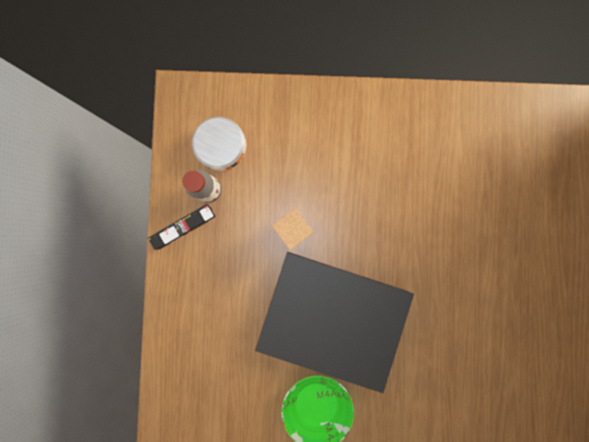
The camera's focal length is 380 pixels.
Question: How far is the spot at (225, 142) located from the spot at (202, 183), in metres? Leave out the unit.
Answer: 0.10

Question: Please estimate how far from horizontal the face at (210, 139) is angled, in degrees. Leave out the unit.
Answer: 0

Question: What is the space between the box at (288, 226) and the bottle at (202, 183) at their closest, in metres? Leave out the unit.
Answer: 0.11

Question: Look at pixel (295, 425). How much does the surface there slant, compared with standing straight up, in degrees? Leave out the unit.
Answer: 39

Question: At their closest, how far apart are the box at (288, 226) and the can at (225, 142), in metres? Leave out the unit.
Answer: 0.12

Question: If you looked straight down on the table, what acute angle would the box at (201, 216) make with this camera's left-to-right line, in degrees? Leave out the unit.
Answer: 30

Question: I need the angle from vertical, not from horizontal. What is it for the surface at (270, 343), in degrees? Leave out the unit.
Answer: 90

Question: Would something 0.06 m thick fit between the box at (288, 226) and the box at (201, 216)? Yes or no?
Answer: yes

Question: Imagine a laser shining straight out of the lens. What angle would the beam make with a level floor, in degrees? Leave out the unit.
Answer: 88

